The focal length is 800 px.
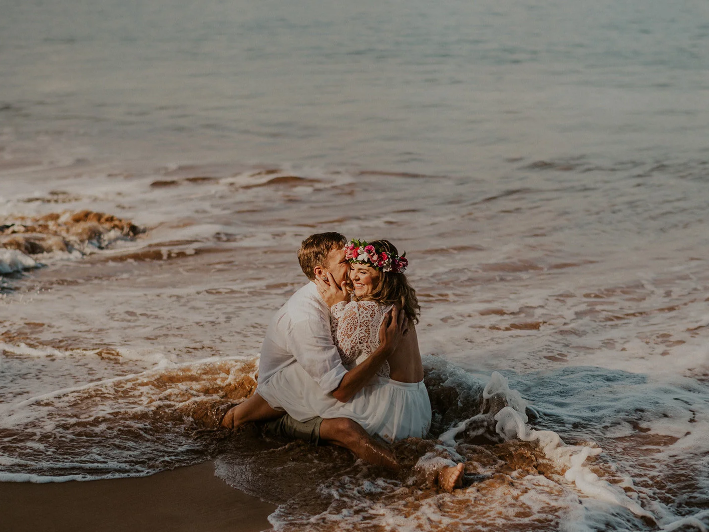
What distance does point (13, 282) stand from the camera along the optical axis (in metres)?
8.75

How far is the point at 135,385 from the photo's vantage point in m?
5.92

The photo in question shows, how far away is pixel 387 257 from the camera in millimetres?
4457

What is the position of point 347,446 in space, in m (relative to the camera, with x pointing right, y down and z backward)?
(-0.04, 1.08, -4.77)

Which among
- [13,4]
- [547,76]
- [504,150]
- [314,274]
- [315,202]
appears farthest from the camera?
[13,4]

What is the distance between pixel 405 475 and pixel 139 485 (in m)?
1.52

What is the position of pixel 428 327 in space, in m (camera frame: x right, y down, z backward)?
(0.70, 0.58, -7.50)

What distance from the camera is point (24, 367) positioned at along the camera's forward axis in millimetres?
6251

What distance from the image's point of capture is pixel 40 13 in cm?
4791

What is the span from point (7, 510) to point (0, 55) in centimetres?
3397

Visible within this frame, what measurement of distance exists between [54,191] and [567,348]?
1026cm

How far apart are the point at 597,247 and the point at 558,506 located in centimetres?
662

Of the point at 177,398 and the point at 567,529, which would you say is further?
the point at 177,398

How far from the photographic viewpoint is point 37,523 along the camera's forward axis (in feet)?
13.3

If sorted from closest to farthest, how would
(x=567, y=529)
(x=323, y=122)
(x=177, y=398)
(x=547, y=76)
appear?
1. (x=567, y=529)
2. (x=177, y=398)
3. (x=323, y=122)
4. (x=547, y=76)

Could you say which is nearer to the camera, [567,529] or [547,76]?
[567,529]

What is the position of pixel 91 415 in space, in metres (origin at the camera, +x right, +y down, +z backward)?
(-1.79, 1.02, -5.40)

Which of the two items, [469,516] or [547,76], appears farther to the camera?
[547,76]

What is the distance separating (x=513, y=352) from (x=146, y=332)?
3.27 m

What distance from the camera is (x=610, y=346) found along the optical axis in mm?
7030

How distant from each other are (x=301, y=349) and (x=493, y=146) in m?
13.7

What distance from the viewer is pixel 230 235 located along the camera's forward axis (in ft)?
36.3

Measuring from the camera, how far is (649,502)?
14.3 ft
